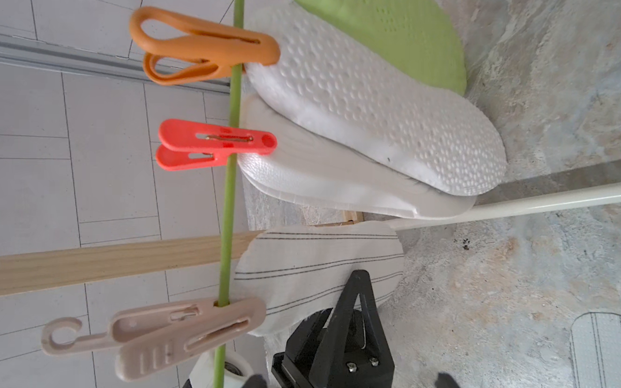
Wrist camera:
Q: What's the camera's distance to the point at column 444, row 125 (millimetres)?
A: It's roughly 198 mm from the lens.
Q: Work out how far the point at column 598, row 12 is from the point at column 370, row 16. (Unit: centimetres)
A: Looks like 18.8 cm.
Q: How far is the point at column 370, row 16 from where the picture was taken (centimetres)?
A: 18.7 cm, roughly.
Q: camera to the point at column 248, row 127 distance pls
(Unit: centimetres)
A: Around 14.6 cm.
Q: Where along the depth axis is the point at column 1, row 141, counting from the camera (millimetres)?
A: Close to 603 mm.
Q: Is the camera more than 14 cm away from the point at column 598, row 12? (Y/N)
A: Y
